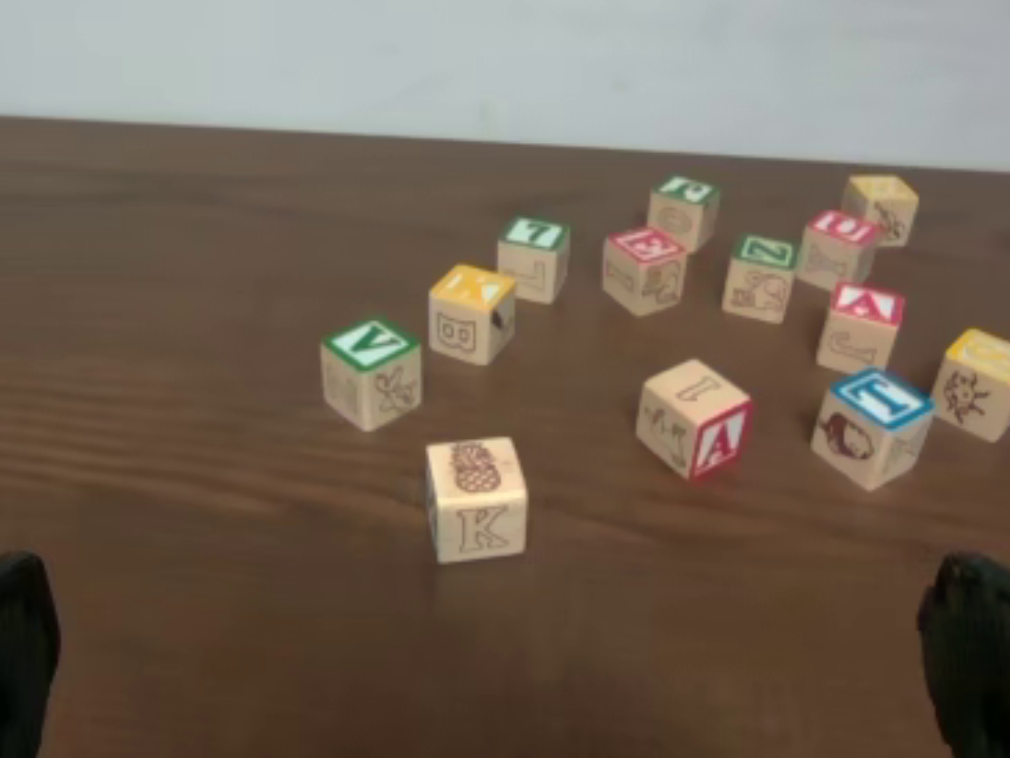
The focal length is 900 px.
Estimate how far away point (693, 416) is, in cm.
33.1
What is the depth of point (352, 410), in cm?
36.3
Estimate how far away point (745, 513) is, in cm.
33.2
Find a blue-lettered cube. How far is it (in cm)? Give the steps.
Position in the image: (873, 427)
Edge pixels: (844, 473), (899, 380)
Span in the image = sqrt((899 - 844)**2 + (473 - 380)**2) = 108 px
Real span ~ 4.2 cm
Depth = focal length * real span / span in the image = 900 * 4.2 / 108 = 35.0 cm
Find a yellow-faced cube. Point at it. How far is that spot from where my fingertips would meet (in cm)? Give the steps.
Where the fingertips would meet: pixel (471, 607), depth ~ 9.5 cm
Yellow-faced cube: pixel (471, 291), depth ~ 39.8 cm
Ahead = object depth - fingertip depth = 39.8 - 9.5 = 30.3 cm
Right of the fingertips ~ -0.3 cm
Down from the fingertips ~ -3.3 cm
Total distance = sqrt(ahead**2 + right**2 + down**2) = sqrt(30.3**2 + (-0.3)**2 + (-3.3)**2) = 30.5 cm
